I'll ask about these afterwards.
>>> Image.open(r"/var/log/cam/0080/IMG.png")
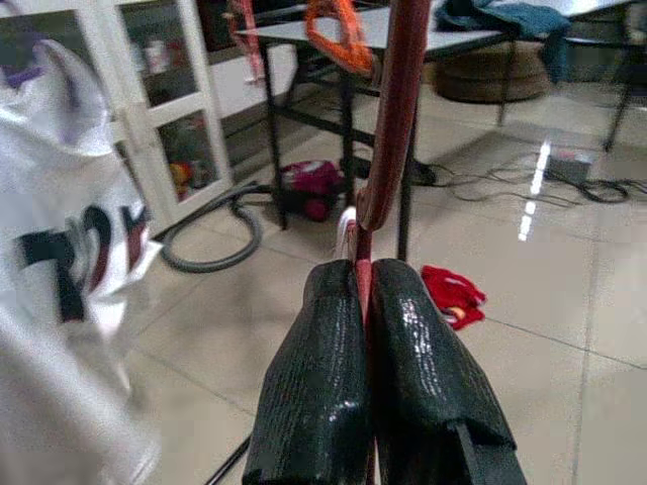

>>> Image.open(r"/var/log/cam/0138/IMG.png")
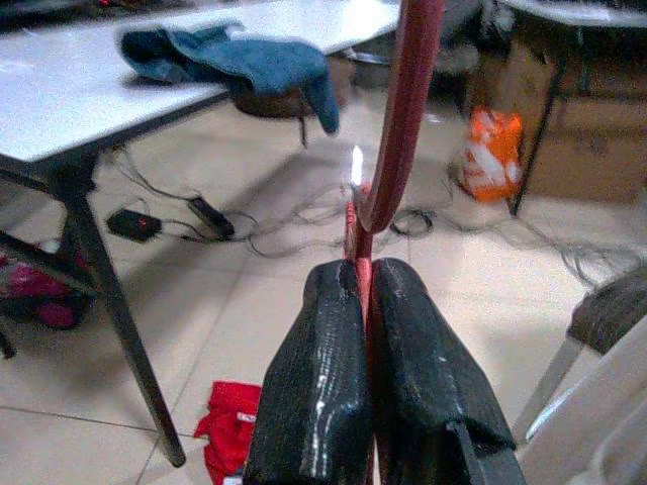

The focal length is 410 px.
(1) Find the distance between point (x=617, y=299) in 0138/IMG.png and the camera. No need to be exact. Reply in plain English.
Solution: Its depth is about 25 inches.
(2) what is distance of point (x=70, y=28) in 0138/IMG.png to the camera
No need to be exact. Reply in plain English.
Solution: Estimated at 37 inches.
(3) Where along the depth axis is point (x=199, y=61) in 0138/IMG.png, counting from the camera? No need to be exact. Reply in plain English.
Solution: About 22 inches.
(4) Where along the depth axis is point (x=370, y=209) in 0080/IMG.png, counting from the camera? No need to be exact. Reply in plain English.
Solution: The camera is 3 inches from point (x=370, y=209) in 0080/IMG.png.
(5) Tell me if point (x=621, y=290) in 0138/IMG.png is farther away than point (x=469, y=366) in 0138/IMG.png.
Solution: Yes
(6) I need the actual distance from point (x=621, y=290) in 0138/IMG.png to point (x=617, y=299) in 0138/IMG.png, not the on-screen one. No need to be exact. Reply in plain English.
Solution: Just about 1 inch.
